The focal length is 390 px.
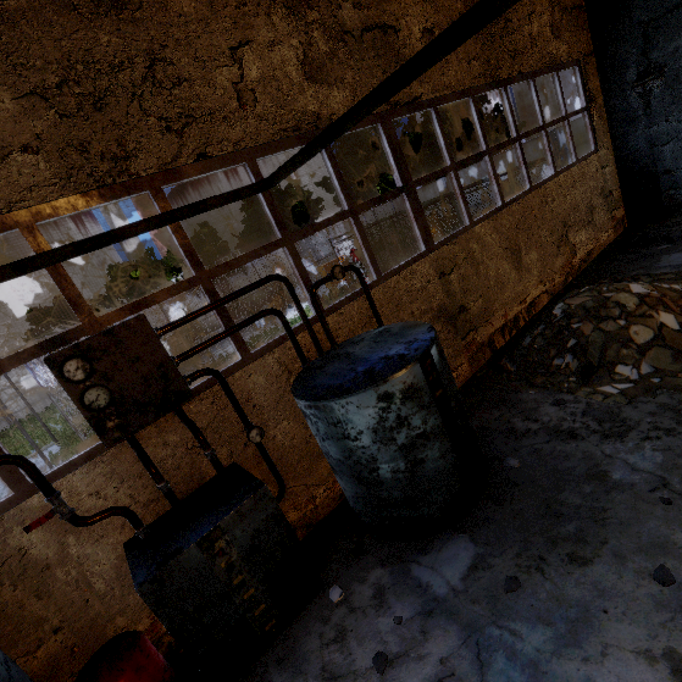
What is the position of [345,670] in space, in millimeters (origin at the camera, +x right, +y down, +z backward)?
(54, 3165, -3715)

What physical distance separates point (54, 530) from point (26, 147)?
150 inches

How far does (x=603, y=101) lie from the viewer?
11316 millimetres

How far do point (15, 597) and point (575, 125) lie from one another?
20.1m

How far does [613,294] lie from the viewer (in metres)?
6.67

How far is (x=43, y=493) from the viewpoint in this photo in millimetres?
3675

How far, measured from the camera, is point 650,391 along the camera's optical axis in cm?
528

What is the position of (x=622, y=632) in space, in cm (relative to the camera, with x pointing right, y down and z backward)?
(228, 235, -304)

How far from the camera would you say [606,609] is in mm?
3224

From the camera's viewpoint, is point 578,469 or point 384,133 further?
point 384,133

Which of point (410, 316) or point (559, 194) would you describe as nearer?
point (410, 316)

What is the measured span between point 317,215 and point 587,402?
33.6 metres

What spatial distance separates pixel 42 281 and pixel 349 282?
84874 millimetres

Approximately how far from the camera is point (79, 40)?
13.8 ft

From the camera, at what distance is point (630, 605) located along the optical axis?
125 inches

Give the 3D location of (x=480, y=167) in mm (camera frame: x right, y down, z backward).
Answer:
(6834, -8462, -18928)

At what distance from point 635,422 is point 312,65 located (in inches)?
263

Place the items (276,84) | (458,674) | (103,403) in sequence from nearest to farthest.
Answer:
1. (458,674)
2. (103,403)
3. (276,84)

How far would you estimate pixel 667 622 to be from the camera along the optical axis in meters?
2.97

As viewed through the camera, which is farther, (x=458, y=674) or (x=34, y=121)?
(x=34, y=121)

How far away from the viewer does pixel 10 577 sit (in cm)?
386

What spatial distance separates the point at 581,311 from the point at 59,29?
8064 mm

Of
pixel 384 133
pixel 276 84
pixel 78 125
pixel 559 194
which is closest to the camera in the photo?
pixel 78 125
